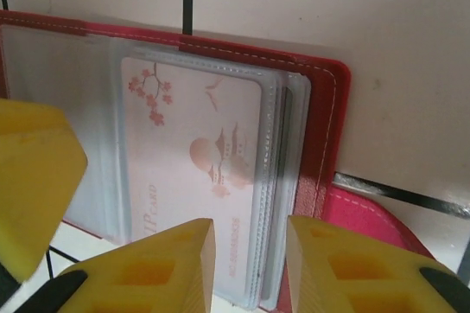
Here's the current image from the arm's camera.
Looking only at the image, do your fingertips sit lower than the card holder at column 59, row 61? Yes.
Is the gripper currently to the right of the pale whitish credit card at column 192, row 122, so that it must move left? yes
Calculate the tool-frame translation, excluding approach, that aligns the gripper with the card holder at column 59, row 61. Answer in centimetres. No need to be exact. Shift 8 cm to the left and 3 cm up.
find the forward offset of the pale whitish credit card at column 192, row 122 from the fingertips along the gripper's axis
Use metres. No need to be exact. I'd say 0.04 m.
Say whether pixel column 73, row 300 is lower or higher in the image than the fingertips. Pixel column 73, row 300 is lower in the image.
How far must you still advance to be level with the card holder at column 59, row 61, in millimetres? 68 mm along the approach axis.
